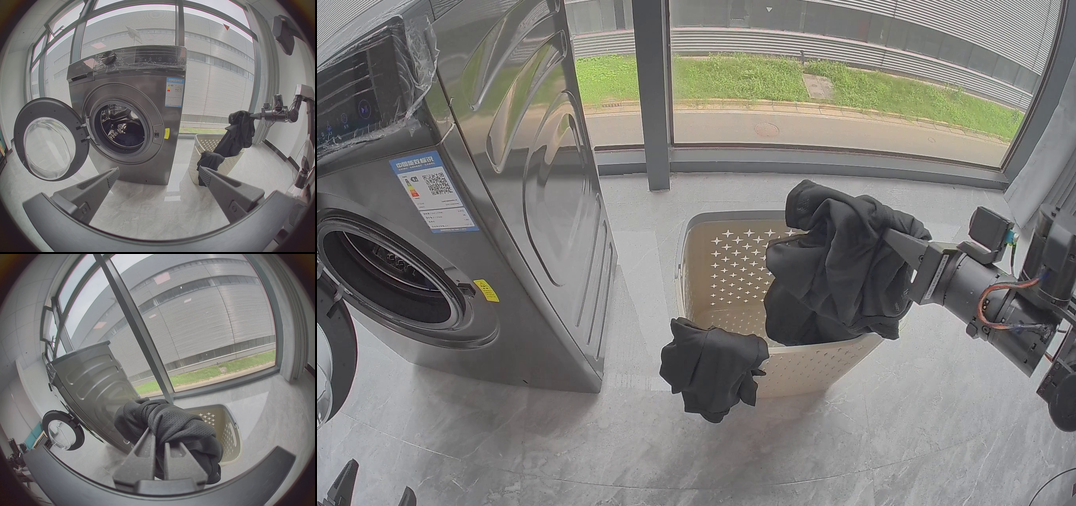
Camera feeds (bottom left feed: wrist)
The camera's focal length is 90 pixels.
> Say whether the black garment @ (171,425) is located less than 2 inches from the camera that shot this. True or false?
False
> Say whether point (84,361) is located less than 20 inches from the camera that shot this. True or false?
True
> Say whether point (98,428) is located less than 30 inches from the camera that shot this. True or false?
True
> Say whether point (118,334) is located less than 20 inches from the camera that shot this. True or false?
False
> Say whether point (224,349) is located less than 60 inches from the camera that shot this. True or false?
True
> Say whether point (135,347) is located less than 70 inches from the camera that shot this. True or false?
True
